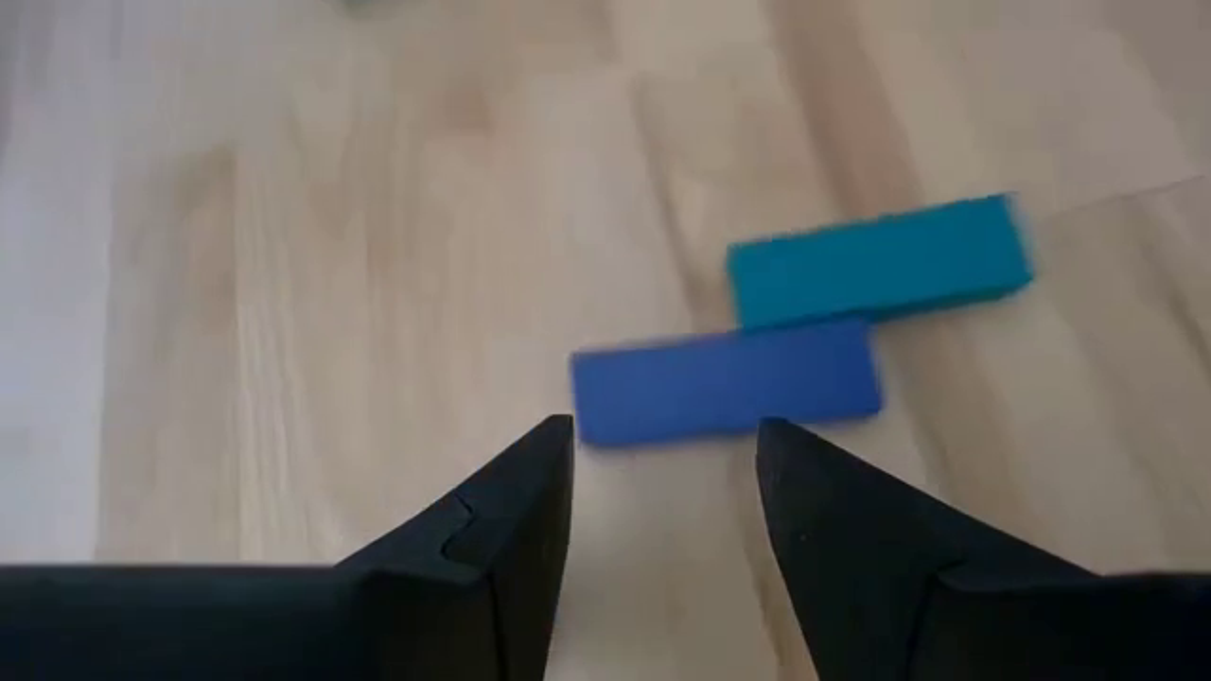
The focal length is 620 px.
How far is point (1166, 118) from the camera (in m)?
0.163
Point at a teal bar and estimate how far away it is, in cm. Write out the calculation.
Position in the image: (935, 258)
Edge pixels: (735, 296), (1021, 241)
Apparent span = √((1021 - 735)² + (296 - 241)²) = 291 px
True span ≈ 6.9 cm
Distance from the camera = focal length × true span / apparent span = 620 × 6.9 / 291 = 14.7 cm
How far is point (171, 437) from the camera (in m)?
0.188
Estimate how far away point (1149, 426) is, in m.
0.144
